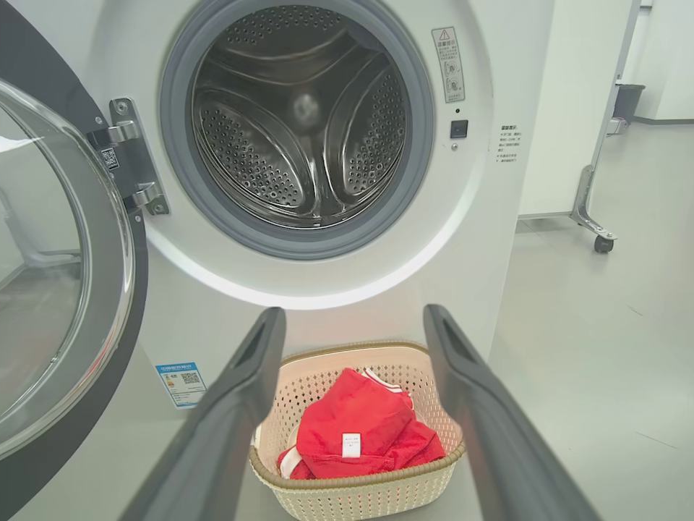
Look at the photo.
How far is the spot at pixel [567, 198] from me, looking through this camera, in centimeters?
126.5 centimeters, roughly.
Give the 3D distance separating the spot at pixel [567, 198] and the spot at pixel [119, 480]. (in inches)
Best guess: 58.1 inches.
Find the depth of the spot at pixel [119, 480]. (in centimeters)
I'd say 49.4 centimeters.
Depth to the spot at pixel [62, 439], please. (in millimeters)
294 millimeters, roughly.
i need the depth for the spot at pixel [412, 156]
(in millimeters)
Approximately 489 millimeters.
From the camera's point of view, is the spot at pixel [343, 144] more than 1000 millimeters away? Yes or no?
No
